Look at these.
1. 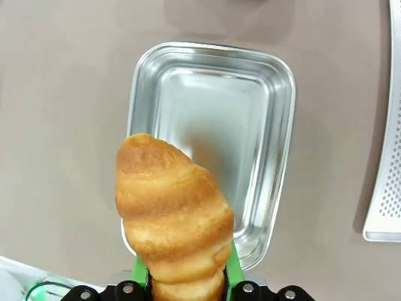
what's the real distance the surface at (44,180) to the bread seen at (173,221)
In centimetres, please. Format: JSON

{"value_cm": 24.5}

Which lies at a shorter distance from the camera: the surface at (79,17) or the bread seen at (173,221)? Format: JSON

{"value": "bread seen at (173,221)"}

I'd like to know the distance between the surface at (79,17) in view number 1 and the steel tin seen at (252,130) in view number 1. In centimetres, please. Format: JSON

{"value_cm": 21.9}

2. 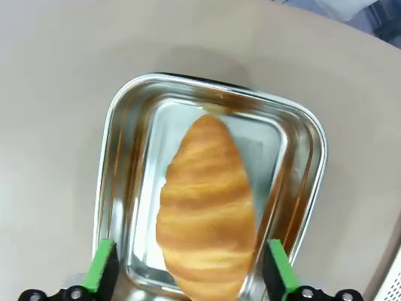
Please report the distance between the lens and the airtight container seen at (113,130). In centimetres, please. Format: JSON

{"value_cm": 15.4}

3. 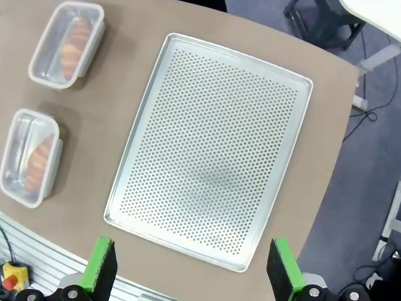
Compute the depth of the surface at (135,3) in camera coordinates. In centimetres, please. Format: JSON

{"value_cm": 53.5}

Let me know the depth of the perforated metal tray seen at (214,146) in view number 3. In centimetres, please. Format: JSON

{"value_cm": 52.0}

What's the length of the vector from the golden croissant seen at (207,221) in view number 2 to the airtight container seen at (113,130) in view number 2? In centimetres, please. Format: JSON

{"value_cm": 7.8}

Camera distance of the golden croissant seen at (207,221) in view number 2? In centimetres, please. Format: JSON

{"value_cm": 16.2}

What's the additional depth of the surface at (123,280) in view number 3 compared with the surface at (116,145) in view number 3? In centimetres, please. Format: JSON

{"value_cm": 13.5}

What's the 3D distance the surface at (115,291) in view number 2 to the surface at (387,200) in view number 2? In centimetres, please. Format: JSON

{"value_cm": 24.7}

